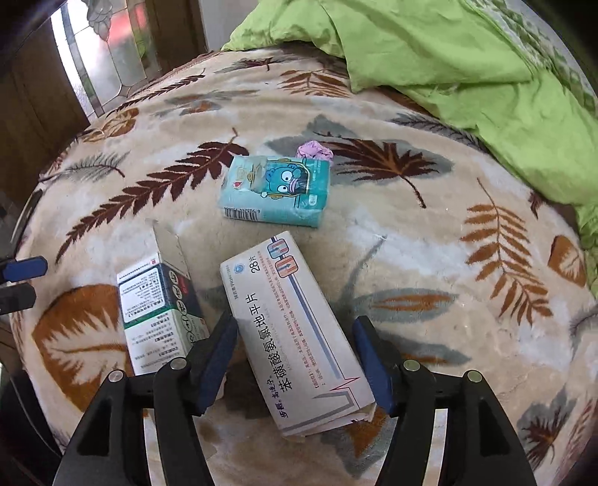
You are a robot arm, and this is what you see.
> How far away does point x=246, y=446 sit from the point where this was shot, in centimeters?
Around 9.5 centimeters
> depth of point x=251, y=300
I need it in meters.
Around 0.120 meters
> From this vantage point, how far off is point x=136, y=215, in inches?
Around 6.6 inches
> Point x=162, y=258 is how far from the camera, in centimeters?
Around 11.6 centimeters
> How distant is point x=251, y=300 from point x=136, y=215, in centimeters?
Around 14.1 centimeters
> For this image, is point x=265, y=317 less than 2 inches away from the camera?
Nope
